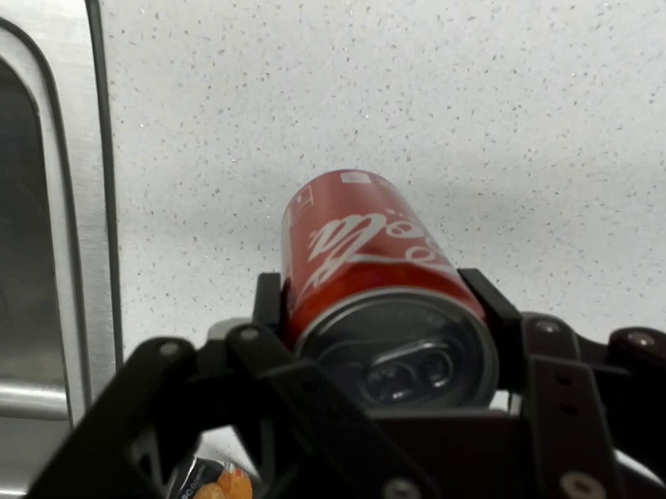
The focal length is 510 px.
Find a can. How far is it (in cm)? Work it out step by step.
Pixel: (383, 317)
Edges: (283, 289), (469, 289)
Size in pixels = 469 - 283 = 186 px
True size ≈ 5.3 cm
Distance from the camera = focal length * true size / size in pixels = 510 * 5.3 / 186 = 14.5 cm
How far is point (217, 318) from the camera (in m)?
0.404
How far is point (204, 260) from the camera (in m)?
0.384
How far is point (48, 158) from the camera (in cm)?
35.5
